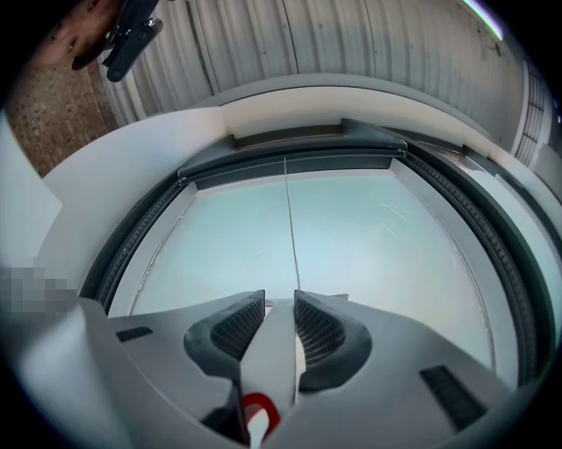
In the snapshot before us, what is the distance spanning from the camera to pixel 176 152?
45.3 cm

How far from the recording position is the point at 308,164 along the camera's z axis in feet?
1.33

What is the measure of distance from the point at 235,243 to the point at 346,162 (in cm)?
42.1

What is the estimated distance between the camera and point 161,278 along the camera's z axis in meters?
0.24

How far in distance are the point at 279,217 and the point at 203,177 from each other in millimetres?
311

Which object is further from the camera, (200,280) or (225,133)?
(225,133)

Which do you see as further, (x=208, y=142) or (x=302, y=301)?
(x=208, y=142)

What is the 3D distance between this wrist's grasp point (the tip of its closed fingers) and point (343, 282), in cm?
13.1

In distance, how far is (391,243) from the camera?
0.20 meters

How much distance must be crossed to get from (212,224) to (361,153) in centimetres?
46.9

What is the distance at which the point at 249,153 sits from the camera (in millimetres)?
372

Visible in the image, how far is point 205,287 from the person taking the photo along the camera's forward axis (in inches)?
8.37

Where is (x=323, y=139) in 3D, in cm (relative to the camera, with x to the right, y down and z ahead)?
(13.2, -25.9, 34.2)

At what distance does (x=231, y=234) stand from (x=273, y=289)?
0.16 meters

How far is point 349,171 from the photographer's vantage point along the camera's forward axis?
0.40 metres

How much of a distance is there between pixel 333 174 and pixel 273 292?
39.5 centimetres

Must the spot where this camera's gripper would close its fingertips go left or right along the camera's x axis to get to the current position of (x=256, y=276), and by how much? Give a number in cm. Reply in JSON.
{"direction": "left", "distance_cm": 3.1}

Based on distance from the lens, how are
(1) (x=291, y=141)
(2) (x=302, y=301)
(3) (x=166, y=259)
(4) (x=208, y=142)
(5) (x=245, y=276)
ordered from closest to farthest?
1. (2) (x=302, y=301)
2. (5) (x=245, y=276)
3. (3) (x=166, y=259)
4. (1) (x=291, y=141)
5. (4) (x=208, y=142)

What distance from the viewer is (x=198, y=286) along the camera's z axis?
0.22 m

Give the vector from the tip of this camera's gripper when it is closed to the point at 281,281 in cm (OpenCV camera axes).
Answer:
(1.0, 3.4, 9.4)

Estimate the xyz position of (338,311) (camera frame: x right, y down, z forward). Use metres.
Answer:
(0.033, 0.048, 0.063)

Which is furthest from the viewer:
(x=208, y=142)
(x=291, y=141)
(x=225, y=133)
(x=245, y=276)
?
(x=225, y=133)

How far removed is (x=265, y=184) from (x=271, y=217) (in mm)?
168

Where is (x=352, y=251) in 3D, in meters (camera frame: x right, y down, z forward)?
(0.128, 0.044, 0.211)

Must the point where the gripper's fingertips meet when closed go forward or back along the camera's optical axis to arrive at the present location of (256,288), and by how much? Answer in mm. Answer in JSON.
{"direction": "forward", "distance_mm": 93}

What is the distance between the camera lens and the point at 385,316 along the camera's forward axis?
0.164 feet

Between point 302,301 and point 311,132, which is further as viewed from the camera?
point 311,132
